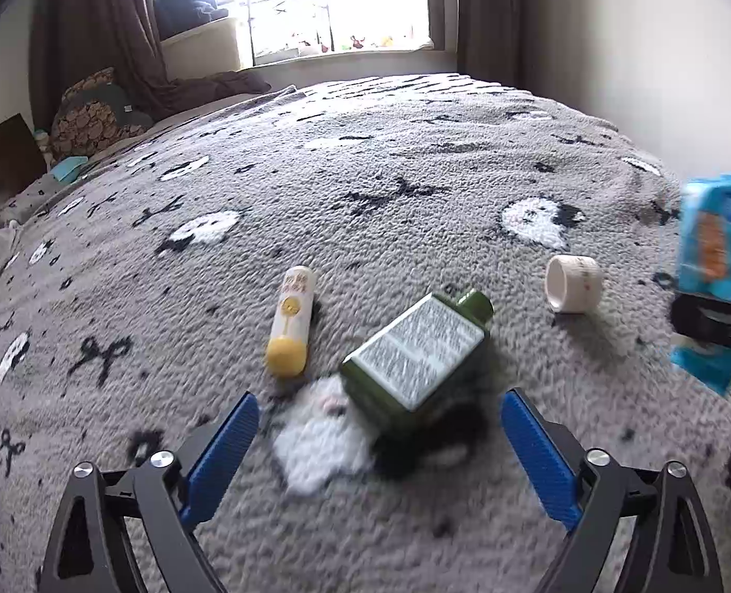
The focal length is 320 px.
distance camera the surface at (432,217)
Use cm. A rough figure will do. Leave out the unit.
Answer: 25
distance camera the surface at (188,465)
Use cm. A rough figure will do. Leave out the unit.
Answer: 7
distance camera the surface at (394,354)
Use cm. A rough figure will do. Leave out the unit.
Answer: 13
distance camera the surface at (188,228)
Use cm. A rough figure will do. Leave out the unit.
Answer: 29
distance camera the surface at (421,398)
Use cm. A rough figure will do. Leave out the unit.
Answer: 12
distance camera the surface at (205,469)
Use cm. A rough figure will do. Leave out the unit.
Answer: 7
